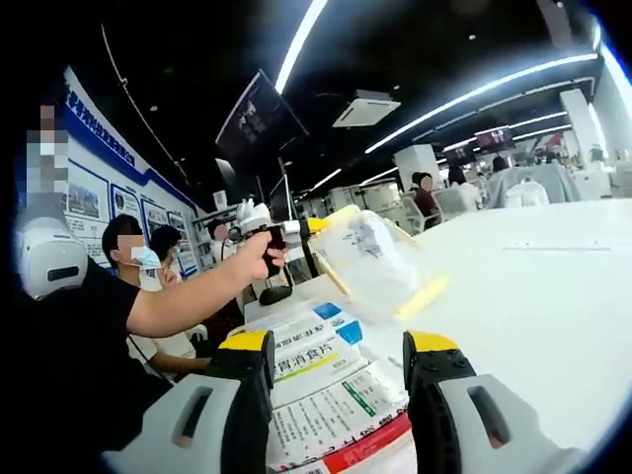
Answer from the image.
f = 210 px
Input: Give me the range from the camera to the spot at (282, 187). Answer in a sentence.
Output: Relative to the camera, the spot at (282, 187) sits at a depth of 843 mm.
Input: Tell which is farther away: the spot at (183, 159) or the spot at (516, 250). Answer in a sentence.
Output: Out of the spot at (183, 159) and the spot at (516, 250), the one further from the camera is the spot at (183, 159).
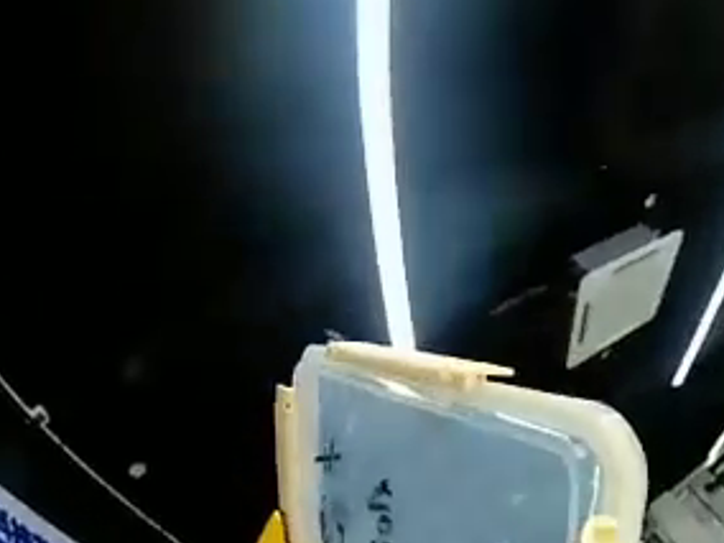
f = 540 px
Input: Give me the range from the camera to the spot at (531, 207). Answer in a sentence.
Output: Relative to the camera, the spot at (531, 207) sits at a depth of 2846 mm.
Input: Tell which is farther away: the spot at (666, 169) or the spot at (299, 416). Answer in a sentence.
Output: Out of the spot at (666, 169) and the spot at (299, 416), the one further from the camera is the spot at (666, 169).
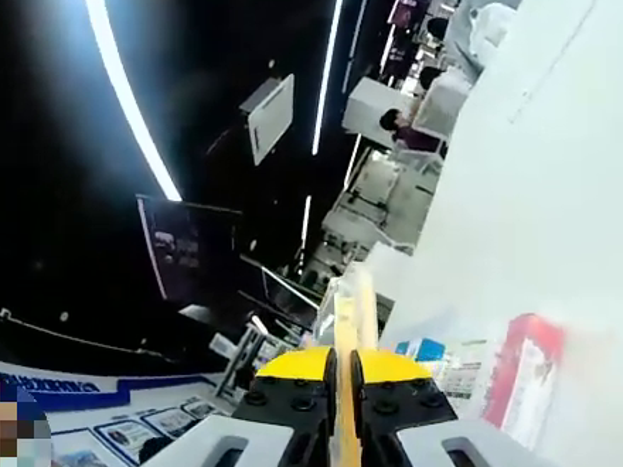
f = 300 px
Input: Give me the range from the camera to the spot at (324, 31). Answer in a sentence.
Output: Relative to the camera, the spot at (324, 31) sits at a depth of 3657 mm.
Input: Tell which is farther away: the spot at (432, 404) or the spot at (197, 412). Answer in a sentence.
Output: Out of the spot at (432, 404) and the spot at (197, 412), the one further from the camera is the spot at (197, 412).
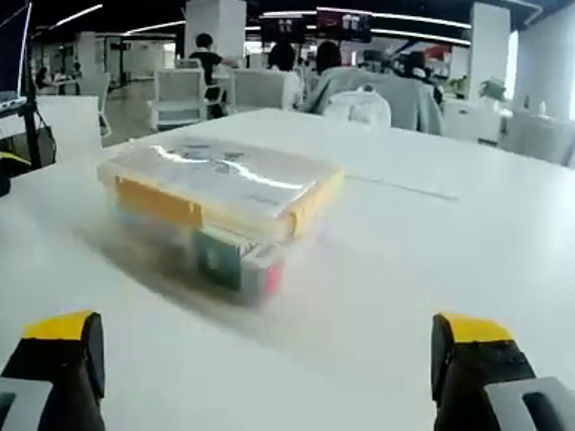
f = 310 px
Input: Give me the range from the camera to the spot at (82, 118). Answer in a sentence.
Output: Relative to the camera, the spot at (82, 118) sits at a depth of 1658 mm.
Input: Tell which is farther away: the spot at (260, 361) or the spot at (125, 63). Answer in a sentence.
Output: Out of the spot at (260, 361) and the spot at (125, 63), the one further from the camera is the spot at (125, 63).
